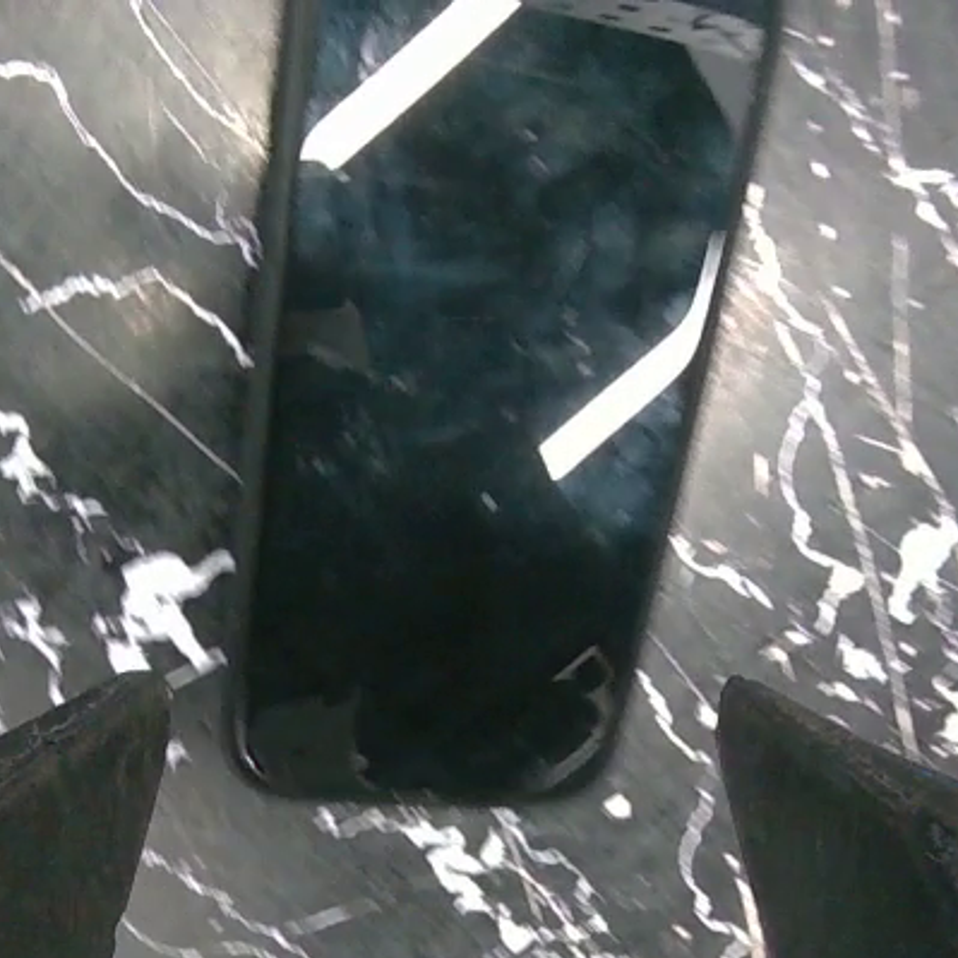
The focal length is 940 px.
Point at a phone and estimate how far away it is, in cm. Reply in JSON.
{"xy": [505, 222], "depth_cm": 15.0}
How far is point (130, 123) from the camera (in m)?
0.14
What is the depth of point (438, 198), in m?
0.15
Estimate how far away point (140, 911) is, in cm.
18.4
